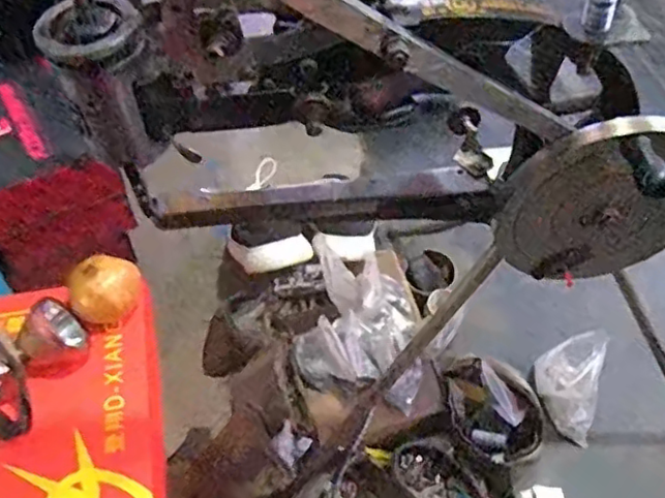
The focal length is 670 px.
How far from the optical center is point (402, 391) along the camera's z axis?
777 mm

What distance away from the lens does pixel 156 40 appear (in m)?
0.386

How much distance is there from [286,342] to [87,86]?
462mm

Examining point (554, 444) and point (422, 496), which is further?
point (554, 444)

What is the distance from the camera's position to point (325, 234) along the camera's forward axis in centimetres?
82.5

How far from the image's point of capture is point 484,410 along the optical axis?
2.546 ft

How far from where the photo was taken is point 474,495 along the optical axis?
747 mm

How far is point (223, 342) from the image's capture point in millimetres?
850

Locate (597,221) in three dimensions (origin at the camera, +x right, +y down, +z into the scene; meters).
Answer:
(0.201, -0.021, 0.501)

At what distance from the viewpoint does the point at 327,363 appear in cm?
78.3

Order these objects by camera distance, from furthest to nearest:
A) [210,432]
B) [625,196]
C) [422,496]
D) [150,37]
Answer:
[210,432] → [422,496] → [625,196] → [150,37]

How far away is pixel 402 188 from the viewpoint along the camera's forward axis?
51.6 cm

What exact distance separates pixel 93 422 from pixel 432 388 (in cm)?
37.1

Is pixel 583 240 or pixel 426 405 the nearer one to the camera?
pixel 583 240

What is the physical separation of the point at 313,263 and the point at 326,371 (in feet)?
0.437

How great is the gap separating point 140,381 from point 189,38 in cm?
47.1

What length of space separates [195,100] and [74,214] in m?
0.478

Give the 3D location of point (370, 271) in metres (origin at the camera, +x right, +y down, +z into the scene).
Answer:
(0.046, 0.027, 0.810)

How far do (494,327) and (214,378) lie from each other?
0.406 meters

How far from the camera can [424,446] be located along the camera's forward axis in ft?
2.504

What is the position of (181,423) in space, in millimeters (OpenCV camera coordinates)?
(-183, 212, 831)

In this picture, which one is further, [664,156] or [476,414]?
[476,414]

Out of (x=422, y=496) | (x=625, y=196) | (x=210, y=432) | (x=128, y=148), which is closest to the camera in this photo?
(x=128, y=148)
